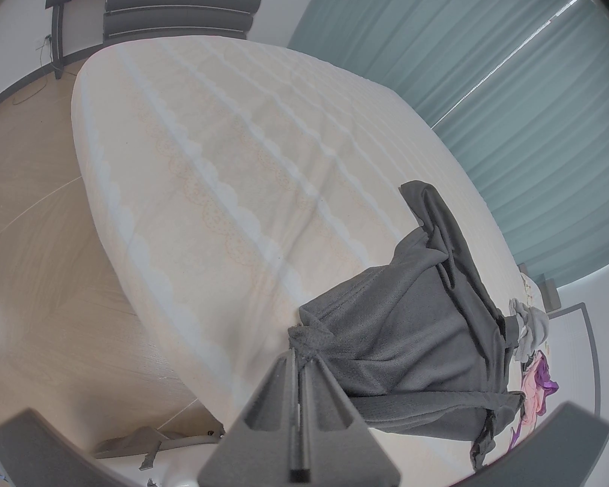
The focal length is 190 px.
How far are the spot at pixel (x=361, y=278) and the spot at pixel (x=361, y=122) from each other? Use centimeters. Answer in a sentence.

That's roughly 33.1 centimetres.

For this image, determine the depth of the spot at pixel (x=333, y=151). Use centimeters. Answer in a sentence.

The camera is 24.0 centimetres from the spot at pixel (x=333, y=151).

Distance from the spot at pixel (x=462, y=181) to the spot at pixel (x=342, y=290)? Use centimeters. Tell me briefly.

Around 92.1 centimetres.

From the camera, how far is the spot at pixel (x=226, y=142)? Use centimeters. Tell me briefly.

Somewhere near 16.5 centimetres.

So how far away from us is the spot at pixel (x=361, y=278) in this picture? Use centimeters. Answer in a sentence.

It's about 16.5 centimetres away.

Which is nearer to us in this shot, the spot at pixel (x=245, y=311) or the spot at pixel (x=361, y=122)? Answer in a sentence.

That would be the spot at pixel (x=245, y=311).

